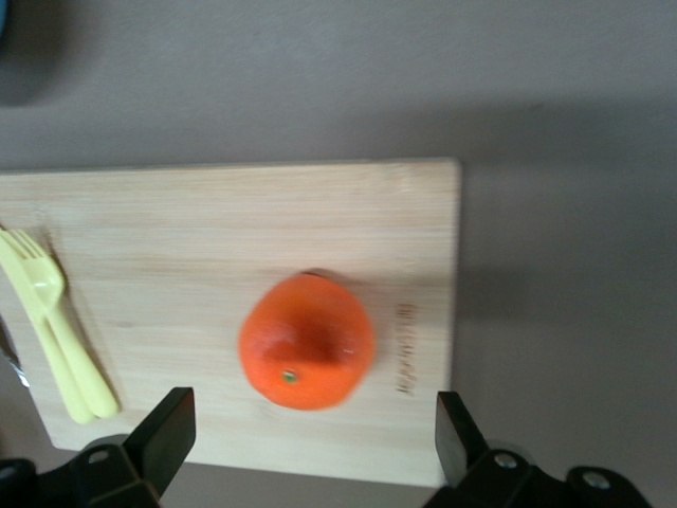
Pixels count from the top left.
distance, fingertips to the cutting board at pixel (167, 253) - 15.3 cm
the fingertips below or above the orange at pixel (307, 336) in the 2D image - below
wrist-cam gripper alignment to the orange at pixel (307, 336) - left: 0.7 cm; up: 2.0 cm
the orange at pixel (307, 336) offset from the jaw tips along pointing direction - 4.3 cm
